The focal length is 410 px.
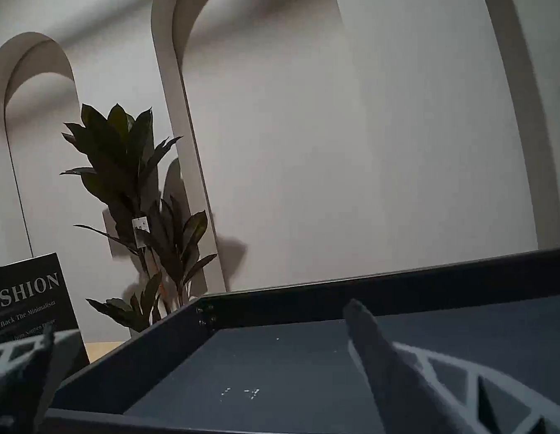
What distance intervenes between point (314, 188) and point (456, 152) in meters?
0.58

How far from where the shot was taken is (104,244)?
213.0 cm

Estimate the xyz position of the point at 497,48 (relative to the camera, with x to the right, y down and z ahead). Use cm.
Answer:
(75.2, -57.3, 138.5)

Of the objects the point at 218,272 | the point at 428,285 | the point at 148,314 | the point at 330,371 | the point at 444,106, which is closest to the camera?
the point at 330,371

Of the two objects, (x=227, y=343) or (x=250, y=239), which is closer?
(x=227, y=343)

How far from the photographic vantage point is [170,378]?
1.555 feet

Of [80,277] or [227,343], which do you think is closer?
[227,343]

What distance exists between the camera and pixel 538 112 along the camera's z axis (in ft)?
5.06

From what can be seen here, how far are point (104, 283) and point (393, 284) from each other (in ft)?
6.56

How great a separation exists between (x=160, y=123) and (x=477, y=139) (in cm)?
126.1

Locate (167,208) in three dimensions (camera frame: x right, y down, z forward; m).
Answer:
(-0.484, -0.036, 1.735)

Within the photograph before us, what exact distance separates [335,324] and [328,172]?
127.6cm

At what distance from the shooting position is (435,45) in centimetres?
144.1

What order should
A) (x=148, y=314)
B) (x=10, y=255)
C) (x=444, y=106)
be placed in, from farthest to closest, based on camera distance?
1. (x=10, y=255)
2. (x=148, y=314)
3. (x=444, y=106)

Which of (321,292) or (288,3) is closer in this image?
(321,292)

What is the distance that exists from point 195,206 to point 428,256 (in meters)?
0.98

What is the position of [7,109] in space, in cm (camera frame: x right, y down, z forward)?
(-168.4, -68.9, 225.2)

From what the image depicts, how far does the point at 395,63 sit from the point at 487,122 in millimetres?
376

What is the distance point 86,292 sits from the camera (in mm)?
2214

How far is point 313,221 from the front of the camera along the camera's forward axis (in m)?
1.82

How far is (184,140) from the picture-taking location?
1.84 m

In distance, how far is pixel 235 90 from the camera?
1853mm

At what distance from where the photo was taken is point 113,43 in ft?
5.85
